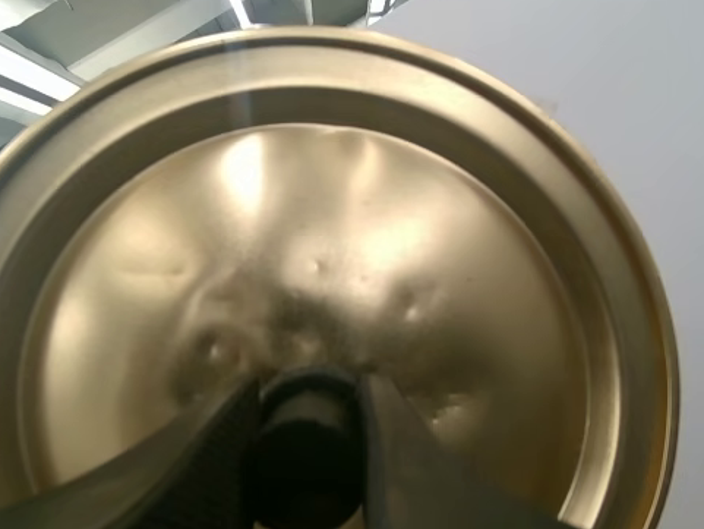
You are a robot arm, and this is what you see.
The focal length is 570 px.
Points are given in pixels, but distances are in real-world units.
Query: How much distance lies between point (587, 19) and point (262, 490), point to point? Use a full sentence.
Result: The Euclidean distance from point (587, 19) to point (262, 490) measures 16 inches.
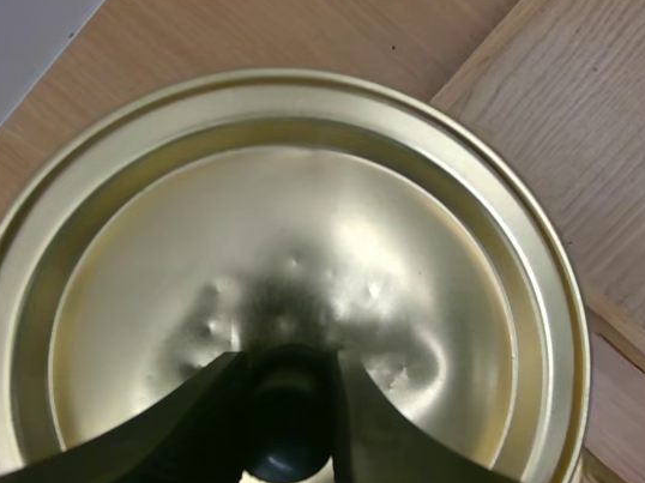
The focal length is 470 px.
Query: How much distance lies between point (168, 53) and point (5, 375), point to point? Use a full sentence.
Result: The Euclidean distance from point (168, 53) to point (5, 375) measures 6 inches.
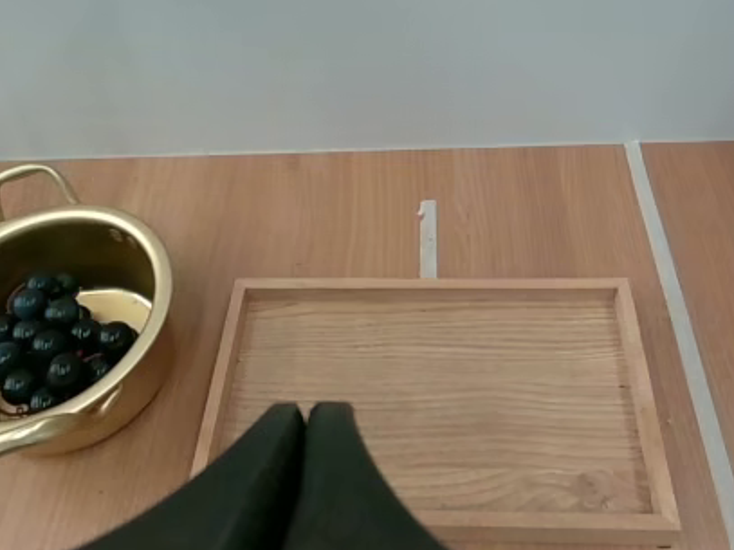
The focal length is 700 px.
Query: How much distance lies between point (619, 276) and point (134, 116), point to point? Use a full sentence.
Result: The Euclidean distance from point (619, 276) to point (134, 116) measures 15 inches.
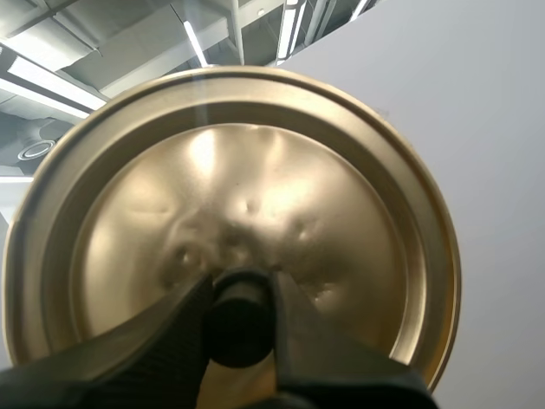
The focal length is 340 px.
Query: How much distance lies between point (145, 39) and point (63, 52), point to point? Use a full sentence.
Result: The Euclidean distance from point (145, 39) to point (63, 52) measures 22 inches.
